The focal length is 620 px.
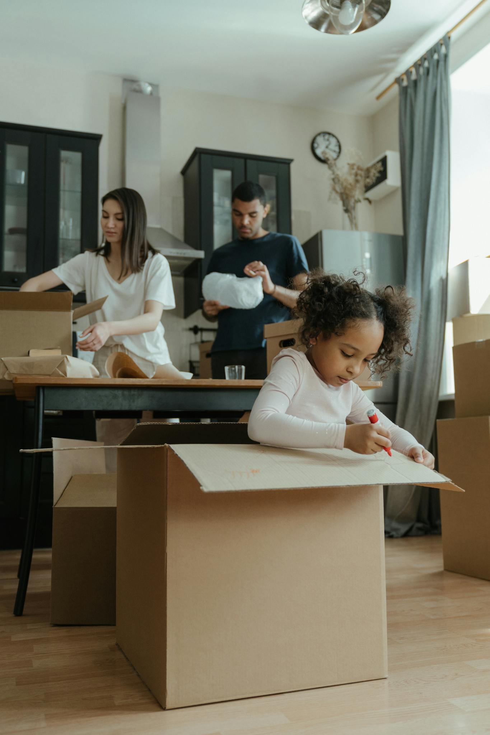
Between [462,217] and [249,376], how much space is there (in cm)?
183

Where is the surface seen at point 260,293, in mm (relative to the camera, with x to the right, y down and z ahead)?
(58, -271, 2260)

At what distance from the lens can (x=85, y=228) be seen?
11.6 feet

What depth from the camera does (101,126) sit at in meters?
3.91

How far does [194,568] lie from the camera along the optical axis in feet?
3.22

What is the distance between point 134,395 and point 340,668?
0.91 metres

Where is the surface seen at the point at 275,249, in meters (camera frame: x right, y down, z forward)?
(0.13, -0.49, 2.54)

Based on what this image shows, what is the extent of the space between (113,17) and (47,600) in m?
3.03

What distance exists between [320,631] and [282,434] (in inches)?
13.3

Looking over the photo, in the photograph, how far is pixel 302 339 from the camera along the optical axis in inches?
53.3

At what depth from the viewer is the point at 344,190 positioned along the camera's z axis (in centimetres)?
397

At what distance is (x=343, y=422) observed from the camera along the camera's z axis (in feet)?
4.44

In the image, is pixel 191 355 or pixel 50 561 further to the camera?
pixel 191 355

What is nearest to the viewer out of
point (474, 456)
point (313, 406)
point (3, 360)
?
point (313, 406)

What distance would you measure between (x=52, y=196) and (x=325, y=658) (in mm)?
3142

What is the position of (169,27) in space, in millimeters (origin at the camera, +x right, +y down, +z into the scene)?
(-419, -1899, 3439)

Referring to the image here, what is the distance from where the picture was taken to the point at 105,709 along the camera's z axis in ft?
3.25

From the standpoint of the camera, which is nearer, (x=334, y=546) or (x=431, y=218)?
(x=334, y=546)

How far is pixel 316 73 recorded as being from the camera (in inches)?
154

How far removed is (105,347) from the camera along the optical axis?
2.16 meters

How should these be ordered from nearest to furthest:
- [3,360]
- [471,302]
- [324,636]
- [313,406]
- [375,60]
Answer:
[324,636] → [313,406] → [3,360] → [471,302] → [375,60]

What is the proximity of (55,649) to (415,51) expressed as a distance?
3737 mm
